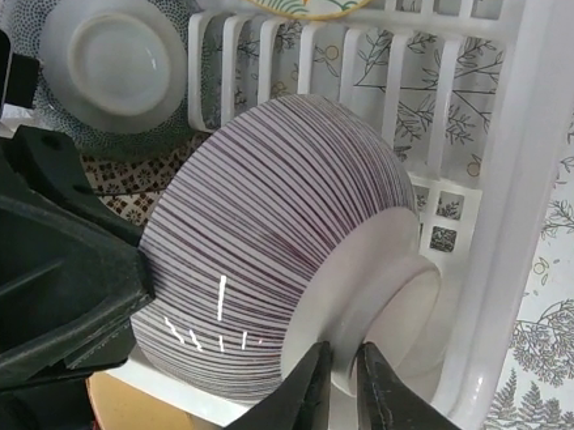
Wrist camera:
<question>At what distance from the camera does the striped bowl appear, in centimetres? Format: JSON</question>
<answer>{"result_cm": 14}</answer>
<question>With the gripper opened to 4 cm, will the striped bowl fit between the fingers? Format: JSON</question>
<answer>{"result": false}</answer>
